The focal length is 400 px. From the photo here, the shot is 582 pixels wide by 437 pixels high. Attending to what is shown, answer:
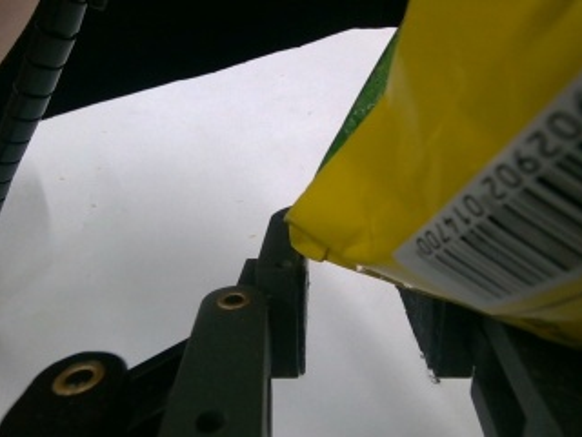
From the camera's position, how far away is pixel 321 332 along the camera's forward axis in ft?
0.681

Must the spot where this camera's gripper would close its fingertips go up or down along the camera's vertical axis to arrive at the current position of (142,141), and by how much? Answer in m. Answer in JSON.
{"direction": "up", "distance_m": 0.068}

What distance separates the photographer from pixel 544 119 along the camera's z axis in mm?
35

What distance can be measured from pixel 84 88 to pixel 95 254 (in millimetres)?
208

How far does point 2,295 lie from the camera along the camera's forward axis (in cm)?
24.0

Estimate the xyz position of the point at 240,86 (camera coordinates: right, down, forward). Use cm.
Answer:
(-4.6, -12.3, 37.4)

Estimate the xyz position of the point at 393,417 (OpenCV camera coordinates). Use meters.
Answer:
(0.047, 0.091, 0.177)

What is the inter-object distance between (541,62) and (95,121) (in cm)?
37.3

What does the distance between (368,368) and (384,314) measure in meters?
0.032

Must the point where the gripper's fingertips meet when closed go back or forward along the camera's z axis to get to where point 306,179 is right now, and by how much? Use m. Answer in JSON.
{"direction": "forward", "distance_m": 0.174}

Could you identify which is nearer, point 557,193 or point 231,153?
point 557,193

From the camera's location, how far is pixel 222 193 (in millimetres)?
282

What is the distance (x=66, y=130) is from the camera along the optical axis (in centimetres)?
34.2

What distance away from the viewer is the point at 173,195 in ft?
0.933

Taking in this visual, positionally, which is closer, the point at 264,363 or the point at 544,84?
the point at 544,84

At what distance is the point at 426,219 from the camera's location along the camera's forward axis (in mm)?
53

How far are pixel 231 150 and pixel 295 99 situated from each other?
0.084 meters

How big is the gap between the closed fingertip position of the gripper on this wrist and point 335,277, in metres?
0.122

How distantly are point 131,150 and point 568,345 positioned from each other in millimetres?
320

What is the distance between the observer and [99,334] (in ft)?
0.717

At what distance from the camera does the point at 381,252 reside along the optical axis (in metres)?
0.063

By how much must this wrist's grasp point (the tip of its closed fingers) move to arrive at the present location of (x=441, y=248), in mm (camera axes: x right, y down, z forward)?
(3, -2, -57)

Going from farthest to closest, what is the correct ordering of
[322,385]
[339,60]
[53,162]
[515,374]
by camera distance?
[339,60]
[53,162]
[322,385]
[515,374]

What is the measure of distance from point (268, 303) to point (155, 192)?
0.762ft

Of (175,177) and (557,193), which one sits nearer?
(557,193)

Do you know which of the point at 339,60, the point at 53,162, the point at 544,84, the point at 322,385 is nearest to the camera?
the point at 544,84

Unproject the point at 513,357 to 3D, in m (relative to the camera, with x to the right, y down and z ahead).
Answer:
(0.035, 0.022, 0.059)
